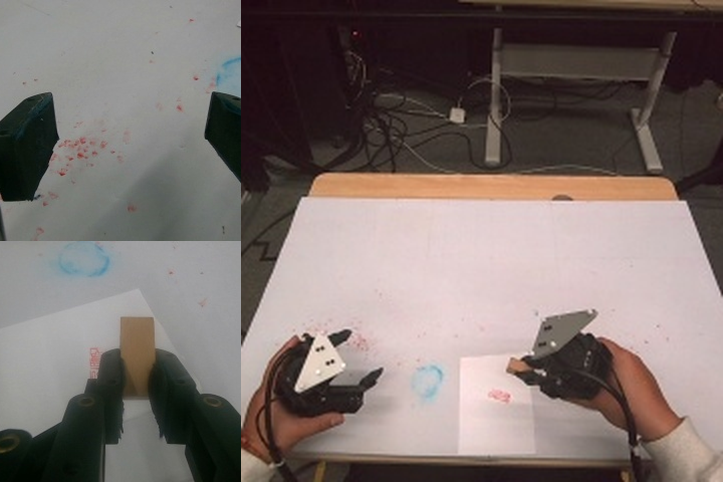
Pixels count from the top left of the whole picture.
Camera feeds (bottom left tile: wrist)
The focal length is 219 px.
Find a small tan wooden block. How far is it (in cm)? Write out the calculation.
Position in the image: (136, 341)
Opposite edges: (137, 317), (137, 399)
Size in pixels = 399 - 317 = 82 px
True size ≈ 3.6 cm
Distance = focal length × true size / size in pixels = 219 × 3.6 / 82 = 9.6 cm
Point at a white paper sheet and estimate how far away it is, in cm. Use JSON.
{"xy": [42, 377], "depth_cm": 16.8}
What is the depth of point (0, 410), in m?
0.158
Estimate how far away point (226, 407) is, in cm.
6.9
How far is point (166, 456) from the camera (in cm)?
15.5
